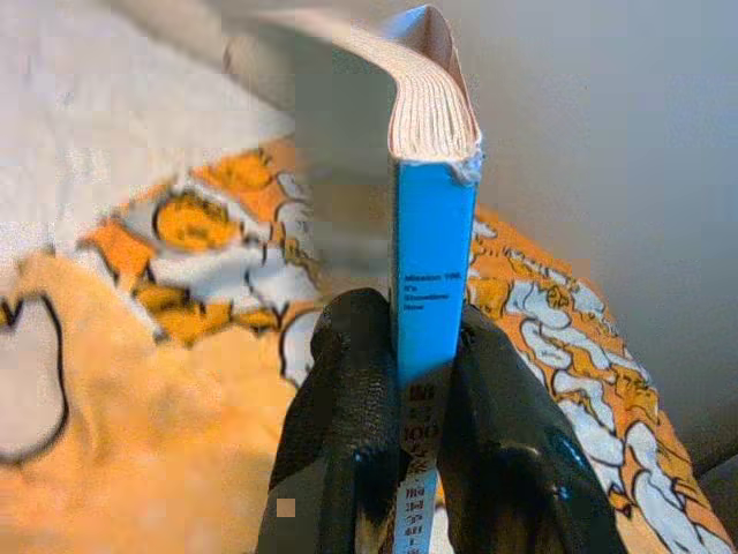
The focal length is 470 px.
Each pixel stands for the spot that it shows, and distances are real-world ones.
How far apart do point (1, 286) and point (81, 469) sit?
22.3cm

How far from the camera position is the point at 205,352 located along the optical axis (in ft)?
1.415

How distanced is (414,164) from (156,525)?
0.800ft

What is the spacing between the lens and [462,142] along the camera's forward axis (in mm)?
64

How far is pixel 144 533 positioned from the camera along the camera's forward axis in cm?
22.7

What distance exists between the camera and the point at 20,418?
0.294 meters

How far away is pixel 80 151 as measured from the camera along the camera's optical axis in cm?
61.1

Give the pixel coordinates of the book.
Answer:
(434, 270)

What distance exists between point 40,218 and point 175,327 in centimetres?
20.1

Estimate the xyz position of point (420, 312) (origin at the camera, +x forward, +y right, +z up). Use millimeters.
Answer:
(70, 7, -5)

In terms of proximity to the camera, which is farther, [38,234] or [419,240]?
[38,234]

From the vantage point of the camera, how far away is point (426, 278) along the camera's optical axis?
0.068m

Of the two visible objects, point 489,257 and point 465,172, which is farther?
point 489,257

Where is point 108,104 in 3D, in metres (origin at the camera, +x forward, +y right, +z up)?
(0.747, -0.422, 0.282)

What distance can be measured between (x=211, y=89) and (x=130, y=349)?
0.838 metres

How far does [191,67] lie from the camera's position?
41.88 inches

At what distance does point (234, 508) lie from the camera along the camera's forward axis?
0.818ft

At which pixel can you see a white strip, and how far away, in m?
(418, 443), 0.084 m

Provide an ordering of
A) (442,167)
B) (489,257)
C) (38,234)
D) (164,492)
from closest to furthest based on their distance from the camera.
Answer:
(442,167) → (164,492) → (38,234) → (489,257)
